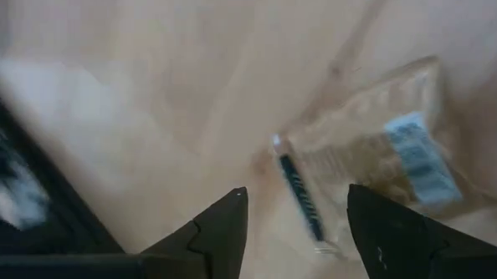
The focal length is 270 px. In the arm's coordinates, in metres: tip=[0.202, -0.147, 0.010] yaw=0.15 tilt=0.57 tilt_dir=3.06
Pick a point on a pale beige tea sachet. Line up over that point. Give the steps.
Pale beige tea sachet: at (377, 163)
Going straight down, the gripper lands at: (315, 177)
Error right in the image ~ 0.026 m
Error up in the image ~ 0.011 m
Image right, in the arm's axes = (cos(yaw), sin(yaw)) = (cos(0.15), sin(0.15)) = (0.989, 0.149)
Image up, in the arm's axes = (-sin(yaw), cos(yaw)) = (-0.149, 0.989)
Move = error right * image right + error up * image up = 0.026 * (0.989, 0.149) + 0.011 * (-0.149, 0.989) = (0.024, 0.015) m
New position = tip + move = (0.202, -0.147) + (0.024, 0.015) = (0.226, -0.132) m
Distance to move = sqrt(0.024**2 + 0.015**2) = 0.028 m
Lined up to begin with (within 0.02 m)? 0.028 >= 0.02, so no
